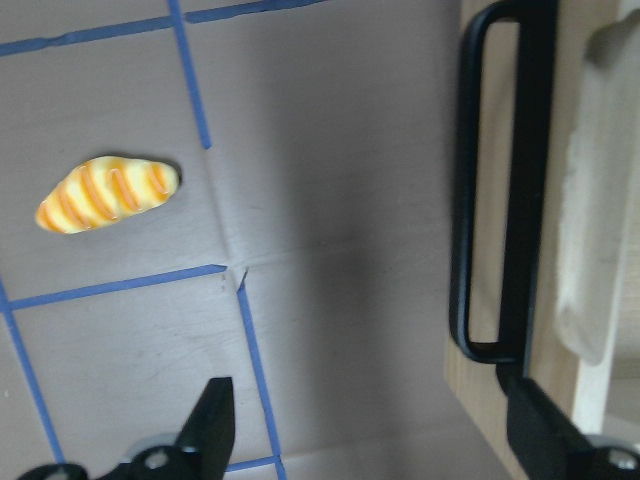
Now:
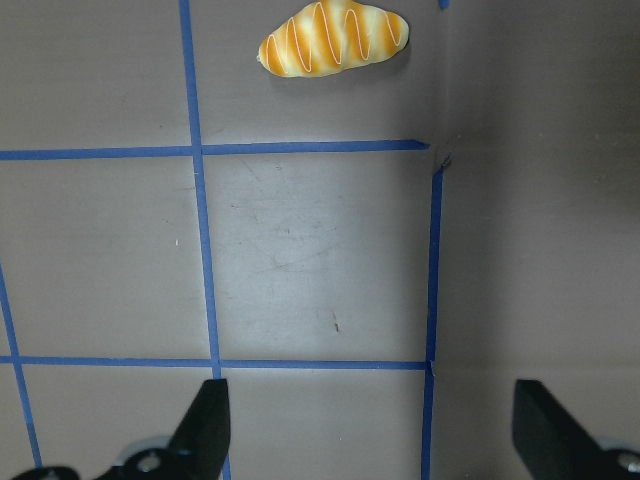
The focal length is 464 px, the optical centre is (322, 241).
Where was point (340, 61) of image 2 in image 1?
[115, 215]
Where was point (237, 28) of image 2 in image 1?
[18, 192]
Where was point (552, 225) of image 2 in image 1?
[355, 315]
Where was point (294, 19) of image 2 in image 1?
[61, 185]
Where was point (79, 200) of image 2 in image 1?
out of view
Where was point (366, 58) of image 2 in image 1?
[140, 208]
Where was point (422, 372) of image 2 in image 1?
[273, 465]
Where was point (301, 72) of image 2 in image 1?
[82, 229]
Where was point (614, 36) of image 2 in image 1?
[365, 149]
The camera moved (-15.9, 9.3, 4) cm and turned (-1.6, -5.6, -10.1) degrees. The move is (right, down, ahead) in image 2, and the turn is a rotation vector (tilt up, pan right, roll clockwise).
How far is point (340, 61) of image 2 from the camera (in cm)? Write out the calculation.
In image 1: (115, 215)
Lens distortion: small
Corrected for the turn = (115, 215) rotated by (1.6, 5.6, 10.1) degrees = (175, 172)
Shift in x = 175 - 340 = -165 px
Pixels from centre = 175 - 322 = -147 px
Depth = (focal length * move right - pixels from centre * move ahead) / shift = (464 * (-15.9) - (-147) * 4) / (-165) = (-7377.6 - (-588)) / (-165) = -6789.6 / (-165) = 41.1 cm
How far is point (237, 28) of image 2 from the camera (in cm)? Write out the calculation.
In image 1: (18, 192)
Lens distortion: small
Corrected for the turn = (18, 192) rotated by (1.6, 5.6, 10.1) degrees = (91, 136)
Shift in x = 91 - 237 = -146 px
Pixels from centre = 91 - 322 = -231 px
Depth = (focal length * move right - pixels from centre * move ahead) / shift = (464 * (-15.9) - (-231) * 4) / (-146) = (-7377.6 - (-924)) / (-146) = -6453.6 / (-146) = 44.2 cm
